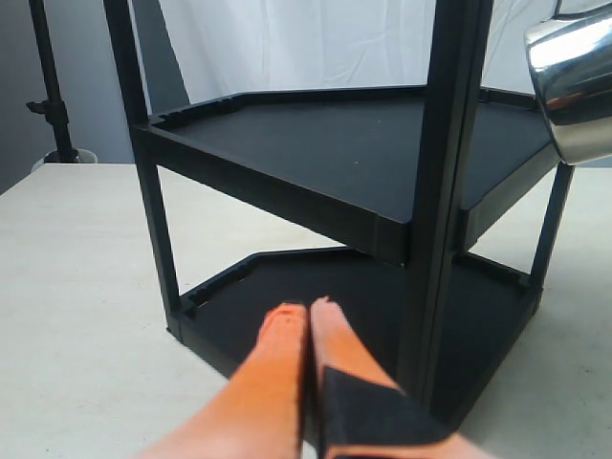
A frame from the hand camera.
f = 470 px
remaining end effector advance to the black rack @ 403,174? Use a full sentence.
The approach depth from the fingertips to the black rack @ 403,174 is about 14.4 cm.
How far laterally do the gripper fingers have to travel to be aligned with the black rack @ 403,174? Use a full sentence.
Taken left-right from the claw, the black rack @ 403,174 is located 5.2 cm right.
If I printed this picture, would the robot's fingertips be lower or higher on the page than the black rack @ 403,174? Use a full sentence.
The robot's fingertips are lower in the picture.
